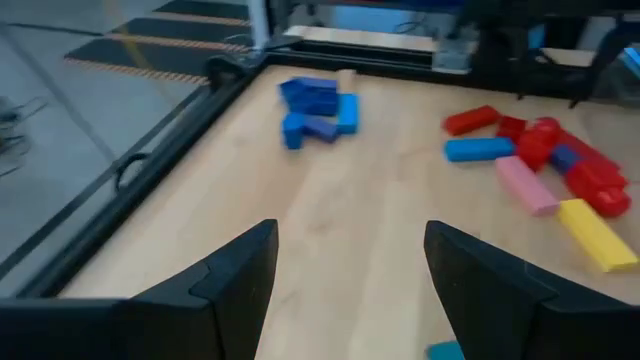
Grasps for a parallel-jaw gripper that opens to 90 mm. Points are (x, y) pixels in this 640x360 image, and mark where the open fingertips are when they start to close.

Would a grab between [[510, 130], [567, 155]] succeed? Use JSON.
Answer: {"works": true}

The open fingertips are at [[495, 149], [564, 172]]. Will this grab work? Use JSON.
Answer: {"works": false, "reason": "misses"}

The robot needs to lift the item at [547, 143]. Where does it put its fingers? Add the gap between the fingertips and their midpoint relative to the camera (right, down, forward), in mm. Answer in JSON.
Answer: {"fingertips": [[510, 136], [562, 155]], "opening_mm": 56, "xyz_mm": [240, -42, 363]}

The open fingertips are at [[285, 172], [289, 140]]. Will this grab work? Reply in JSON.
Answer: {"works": false, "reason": "finger_hits_object"}

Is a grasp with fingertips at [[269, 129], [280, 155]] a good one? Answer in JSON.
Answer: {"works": false, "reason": "slips"}

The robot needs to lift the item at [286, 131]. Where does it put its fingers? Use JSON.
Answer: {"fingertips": [[275, 138], [311, 135]]}

